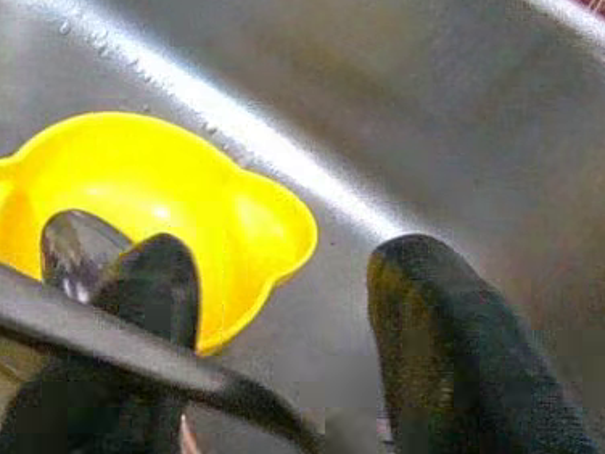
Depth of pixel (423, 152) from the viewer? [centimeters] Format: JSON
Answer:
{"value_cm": 32.0}
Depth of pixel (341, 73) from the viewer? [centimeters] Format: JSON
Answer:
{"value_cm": 31.0}
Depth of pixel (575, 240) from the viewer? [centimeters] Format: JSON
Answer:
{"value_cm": 29.6}
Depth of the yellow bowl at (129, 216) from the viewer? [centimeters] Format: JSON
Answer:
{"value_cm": 24.4}
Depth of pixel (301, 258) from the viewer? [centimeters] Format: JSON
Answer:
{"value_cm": 25.3}
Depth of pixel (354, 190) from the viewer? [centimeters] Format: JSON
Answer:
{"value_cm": 34.2}
